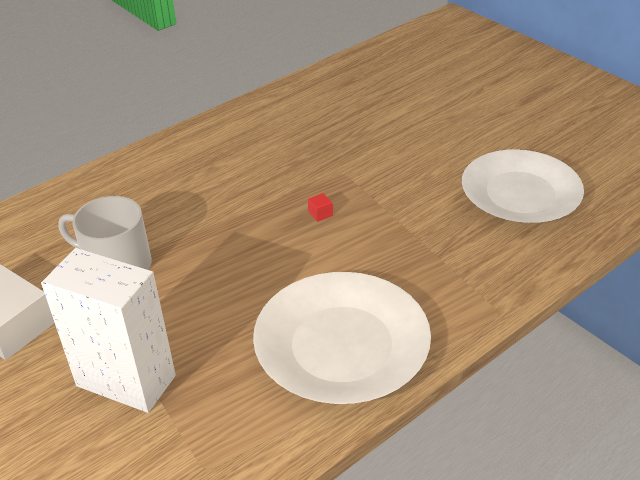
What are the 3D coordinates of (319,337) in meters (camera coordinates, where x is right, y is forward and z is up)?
(-0.001, 1.044, -0.121)

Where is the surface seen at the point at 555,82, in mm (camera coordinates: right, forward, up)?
(416, 1489, 278)

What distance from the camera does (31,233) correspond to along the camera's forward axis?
121.7cm

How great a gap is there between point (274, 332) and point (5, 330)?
0.323m

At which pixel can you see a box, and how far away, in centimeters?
(111, 328), 88.7 centimeters

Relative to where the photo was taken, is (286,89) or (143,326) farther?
(286,89)

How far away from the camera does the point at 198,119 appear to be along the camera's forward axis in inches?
56.32

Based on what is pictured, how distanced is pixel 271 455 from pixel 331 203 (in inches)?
16.25

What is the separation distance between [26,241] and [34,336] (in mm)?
196

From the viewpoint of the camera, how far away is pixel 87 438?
0.946m

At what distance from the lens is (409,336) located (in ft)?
3.381

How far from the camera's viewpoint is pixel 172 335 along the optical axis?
1059 millimetres

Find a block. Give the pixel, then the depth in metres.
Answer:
[320, 207], 1.203 metres

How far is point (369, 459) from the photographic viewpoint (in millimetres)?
1625

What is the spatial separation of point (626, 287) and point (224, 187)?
89.3cm

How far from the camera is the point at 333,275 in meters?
1.102

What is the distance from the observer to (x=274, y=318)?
1.055 metres

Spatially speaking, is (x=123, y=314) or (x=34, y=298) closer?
(x=123, y=314)

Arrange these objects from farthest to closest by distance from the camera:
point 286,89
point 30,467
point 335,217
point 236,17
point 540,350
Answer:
point 236,17 → point 540,350 → point 286,89 → point 335,217 → point 30,467
